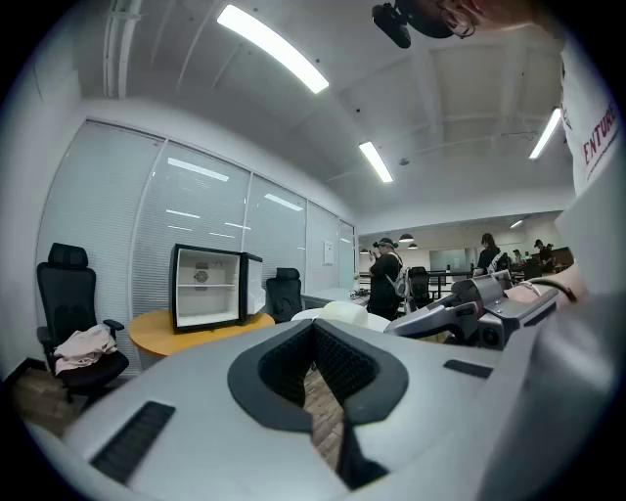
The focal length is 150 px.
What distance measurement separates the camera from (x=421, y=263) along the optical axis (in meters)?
3.753

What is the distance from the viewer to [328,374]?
0.270ft

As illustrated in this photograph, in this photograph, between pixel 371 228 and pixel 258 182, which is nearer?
pixel 258 182

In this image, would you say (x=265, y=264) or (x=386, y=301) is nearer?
(x=386, y=301)

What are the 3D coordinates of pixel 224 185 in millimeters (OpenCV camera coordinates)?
(-948, -684, 1392)

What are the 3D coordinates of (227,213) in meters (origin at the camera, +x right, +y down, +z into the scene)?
(-0.891, -0.365, 1.410)

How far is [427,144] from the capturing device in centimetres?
197.6

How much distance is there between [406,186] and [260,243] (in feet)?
11.889

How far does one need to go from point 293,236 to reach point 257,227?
590mm

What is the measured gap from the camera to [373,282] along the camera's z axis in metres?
1.661

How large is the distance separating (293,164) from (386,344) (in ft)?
8.682

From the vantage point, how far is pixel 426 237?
12.097 ft

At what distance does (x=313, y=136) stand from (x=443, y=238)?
13.982 ft

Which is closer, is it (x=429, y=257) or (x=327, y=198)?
(x=327, y=198)

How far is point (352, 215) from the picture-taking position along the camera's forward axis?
380.4cm

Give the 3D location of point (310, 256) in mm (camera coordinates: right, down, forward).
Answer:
(-26, 136, 2373)

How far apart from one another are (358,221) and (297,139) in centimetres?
258.5

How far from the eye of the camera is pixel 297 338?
0.283 ft

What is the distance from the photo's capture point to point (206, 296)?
0.843 m

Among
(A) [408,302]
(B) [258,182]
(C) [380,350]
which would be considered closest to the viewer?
(C) [380,350]

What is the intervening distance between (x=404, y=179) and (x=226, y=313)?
403.9 cm

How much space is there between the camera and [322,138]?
7.543 feet

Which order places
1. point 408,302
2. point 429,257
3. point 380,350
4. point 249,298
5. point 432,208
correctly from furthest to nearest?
point 429,257, point 432,208, point 408,302, point 249,298, point 380,350
